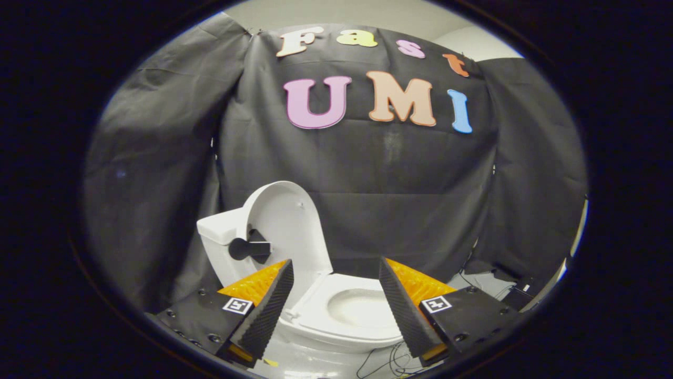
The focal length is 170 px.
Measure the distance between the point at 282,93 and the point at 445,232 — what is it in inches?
47.38

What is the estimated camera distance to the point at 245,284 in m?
0.090

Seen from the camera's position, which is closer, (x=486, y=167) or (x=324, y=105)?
(x=324, y=105)

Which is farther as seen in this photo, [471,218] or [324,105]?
[471,218]

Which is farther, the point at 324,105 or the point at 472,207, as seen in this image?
the point at 472,207

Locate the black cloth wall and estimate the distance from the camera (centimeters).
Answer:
(399, 179), 75.8 centimeters

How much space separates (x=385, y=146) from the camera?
71.4 cm

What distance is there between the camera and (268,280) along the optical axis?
0.103 metres

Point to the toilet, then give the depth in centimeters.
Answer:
[336, 310], 45.0 centimeters

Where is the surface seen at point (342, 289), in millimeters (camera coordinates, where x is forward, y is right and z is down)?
(495, 7, 355)

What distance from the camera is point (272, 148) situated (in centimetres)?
69.9

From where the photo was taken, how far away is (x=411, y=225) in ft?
2.668

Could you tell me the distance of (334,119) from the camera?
0.674 m

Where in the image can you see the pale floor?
[315,366]

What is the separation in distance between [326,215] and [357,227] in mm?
158

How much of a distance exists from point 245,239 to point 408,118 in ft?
2.625

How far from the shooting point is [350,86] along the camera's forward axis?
0.625 metres

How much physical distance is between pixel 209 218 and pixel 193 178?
13.39 inches

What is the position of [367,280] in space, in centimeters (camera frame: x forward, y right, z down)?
(53.1, 9.4, 33.5)

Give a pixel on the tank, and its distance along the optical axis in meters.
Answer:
[221, 229], 0.285 meters

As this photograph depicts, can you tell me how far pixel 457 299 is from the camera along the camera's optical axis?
0.060 meters

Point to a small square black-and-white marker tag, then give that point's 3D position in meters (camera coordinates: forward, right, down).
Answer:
(237, 305), at (0.060, -0.054, 0.065)

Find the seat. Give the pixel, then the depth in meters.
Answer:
(315, 308), 0.403 meters
